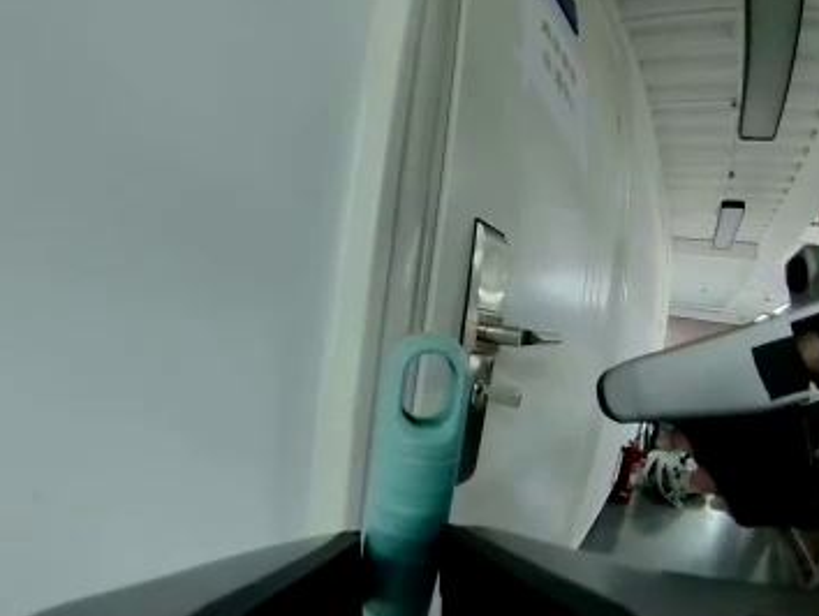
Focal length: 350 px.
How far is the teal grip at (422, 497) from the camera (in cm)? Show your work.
Physical size ≈ 2.3 cm
Opposite edges: (370, 492), (451, 501)
Apparent size = √((451 − 370)² + (501 − 492)²) = 81 px
Depth = focal length × physical size ÷ apparent size = 350 × 2.3 ÷ 81 = 9.9 cm
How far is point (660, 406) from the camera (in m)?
0.116
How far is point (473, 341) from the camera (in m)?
0.397
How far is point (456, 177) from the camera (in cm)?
34.3
